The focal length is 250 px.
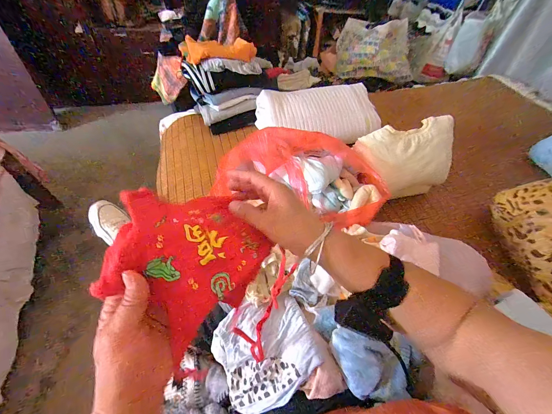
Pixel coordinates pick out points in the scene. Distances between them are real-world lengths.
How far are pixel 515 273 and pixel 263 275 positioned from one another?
645 mm

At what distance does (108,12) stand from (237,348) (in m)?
2.157

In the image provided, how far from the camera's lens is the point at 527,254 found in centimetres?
60.8

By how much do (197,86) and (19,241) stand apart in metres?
1.007

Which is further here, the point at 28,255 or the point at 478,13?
the point at 478,13

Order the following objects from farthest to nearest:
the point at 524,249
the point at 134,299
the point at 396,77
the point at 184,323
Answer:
the point at 396,77 > the point at 524,249 > the point at 184,323 > the point at 134,299

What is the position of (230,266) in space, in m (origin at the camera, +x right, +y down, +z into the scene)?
(-0.051, 0.066, 0.279)

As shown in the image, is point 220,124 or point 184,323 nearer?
point 184,323

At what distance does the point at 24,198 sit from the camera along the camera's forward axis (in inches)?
44.03

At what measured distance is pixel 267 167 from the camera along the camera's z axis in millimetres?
630

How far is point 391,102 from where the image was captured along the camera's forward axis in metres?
1.354

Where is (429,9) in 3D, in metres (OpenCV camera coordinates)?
(1.044, -1.343, 1.702)

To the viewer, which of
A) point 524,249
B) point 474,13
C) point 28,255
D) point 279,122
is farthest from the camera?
point 474,13

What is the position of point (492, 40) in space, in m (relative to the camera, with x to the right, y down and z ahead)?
(1.322, -1.020, 1.535)

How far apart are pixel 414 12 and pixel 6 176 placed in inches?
101.22

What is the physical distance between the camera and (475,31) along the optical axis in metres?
1.560

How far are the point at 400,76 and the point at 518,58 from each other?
699 mm

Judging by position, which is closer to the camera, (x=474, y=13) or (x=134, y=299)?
(x=134, y=299)

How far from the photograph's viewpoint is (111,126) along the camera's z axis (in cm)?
188.7

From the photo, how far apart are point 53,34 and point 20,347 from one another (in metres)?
1.770

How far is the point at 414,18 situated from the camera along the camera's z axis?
1.807 m

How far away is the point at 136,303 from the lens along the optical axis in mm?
220

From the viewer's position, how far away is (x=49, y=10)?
149.5 cm
